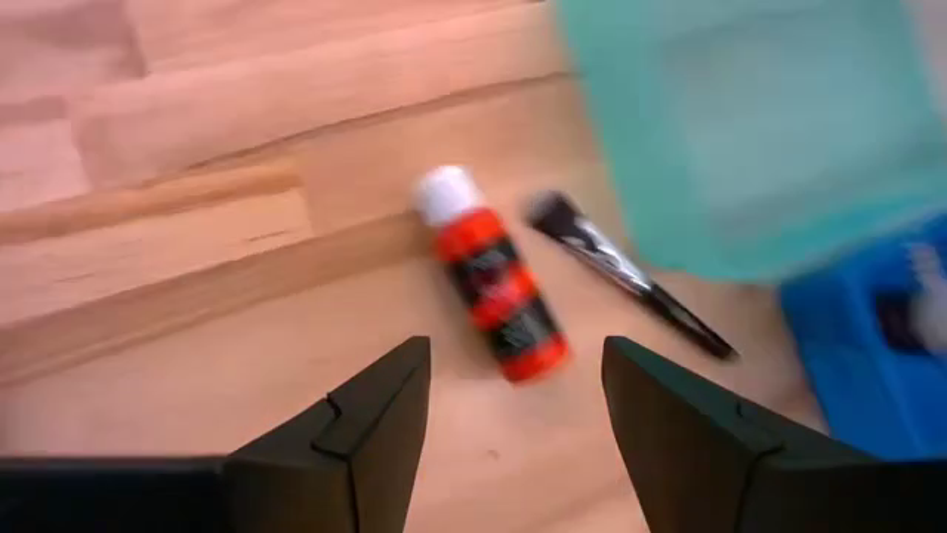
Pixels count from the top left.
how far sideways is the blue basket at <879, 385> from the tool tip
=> Right by 17.6 centimeters
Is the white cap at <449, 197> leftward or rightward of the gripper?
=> Left
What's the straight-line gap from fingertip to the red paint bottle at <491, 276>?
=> About 9.9 centimeters
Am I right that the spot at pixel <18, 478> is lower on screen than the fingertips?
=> Yes
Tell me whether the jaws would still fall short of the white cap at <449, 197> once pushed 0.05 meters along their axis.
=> Yes
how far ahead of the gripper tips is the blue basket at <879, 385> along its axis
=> About 9.3 centimeters
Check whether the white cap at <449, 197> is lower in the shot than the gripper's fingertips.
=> No
